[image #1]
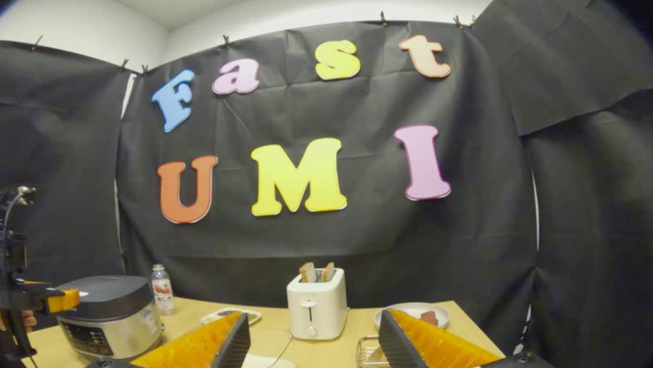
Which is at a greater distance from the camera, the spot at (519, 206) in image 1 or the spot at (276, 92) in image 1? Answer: The spot at (276, 92) in image 1
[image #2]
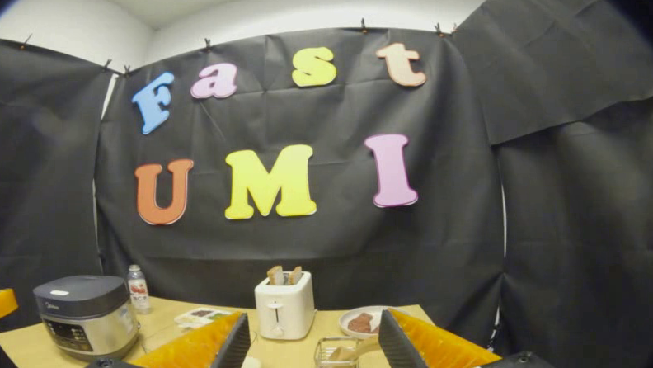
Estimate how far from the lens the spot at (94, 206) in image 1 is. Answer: About 86.8 cm
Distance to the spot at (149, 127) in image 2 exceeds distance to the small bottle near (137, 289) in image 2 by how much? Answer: About 42.7 cm
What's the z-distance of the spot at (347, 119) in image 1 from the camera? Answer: About 102.5 cm
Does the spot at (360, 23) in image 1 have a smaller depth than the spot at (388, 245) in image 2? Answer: No
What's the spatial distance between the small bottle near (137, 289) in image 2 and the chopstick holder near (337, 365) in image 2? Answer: About 71.6 cm
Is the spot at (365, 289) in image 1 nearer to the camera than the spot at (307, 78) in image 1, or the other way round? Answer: The spot at (365, 289) in image 1
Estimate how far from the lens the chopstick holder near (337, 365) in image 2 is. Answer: About 33.2 cm
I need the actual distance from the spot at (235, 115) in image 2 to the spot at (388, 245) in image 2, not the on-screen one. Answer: About 86.1 cm
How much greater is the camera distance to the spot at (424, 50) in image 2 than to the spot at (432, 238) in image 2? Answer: About 20.8 cm
